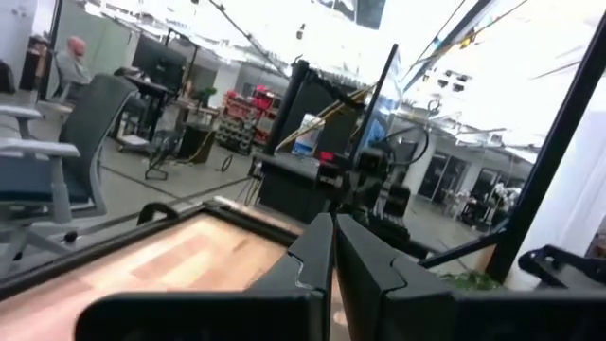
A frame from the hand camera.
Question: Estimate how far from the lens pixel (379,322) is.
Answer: From where the picture was taken, pixel (379,322) is about 6.1 cm away.

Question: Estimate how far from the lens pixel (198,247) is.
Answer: From where the picture was taken, pixel (198,247) is about 52.1 cm away.

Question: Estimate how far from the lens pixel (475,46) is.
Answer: From where the picture was taken, pixel (475,46) is about 364.1 cm away.

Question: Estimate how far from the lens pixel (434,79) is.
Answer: From where the picture was taken, pixel (434,79) is about 388.1 cm away.

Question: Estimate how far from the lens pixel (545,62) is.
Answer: From where the picture was taken, pixel (545,62) is about 343.4 cm away.

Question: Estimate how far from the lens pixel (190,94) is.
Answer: From where the picture was taken, pixel (190,94) is about 428.5 cm away.

